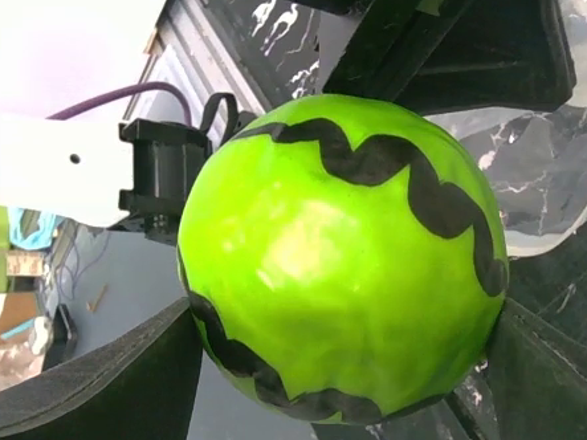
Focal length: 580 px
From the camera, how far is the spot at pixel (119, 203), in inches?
Seen from the camera, the spot at pixel (119, 203) lies at a depth of 15.3 inches.
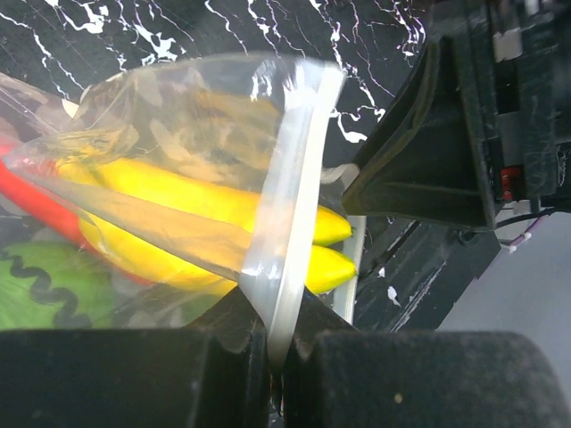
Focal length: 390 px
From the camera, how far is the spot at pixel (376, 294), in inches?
Seen from the camera, the spot at pixel (376, 294) lies at a depth of 17.0 inches.
